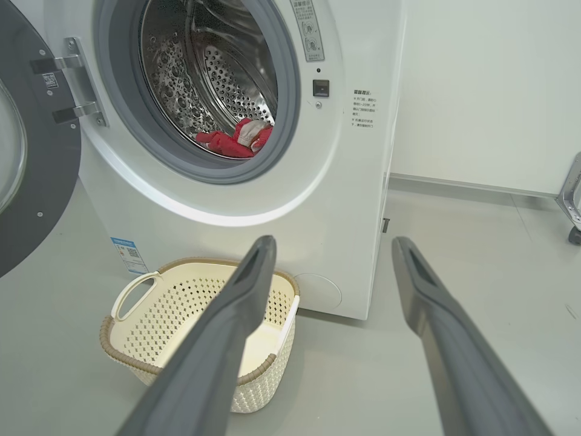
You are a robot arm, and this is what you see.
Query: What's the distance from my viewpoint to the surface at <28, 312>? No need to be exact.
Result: 67 centimeters.
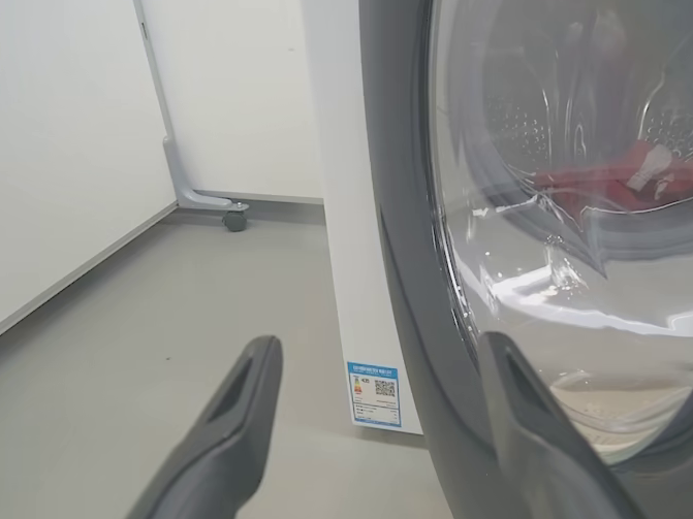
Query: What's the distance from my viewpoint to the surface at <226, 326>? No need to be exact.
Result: 86 centimeters.
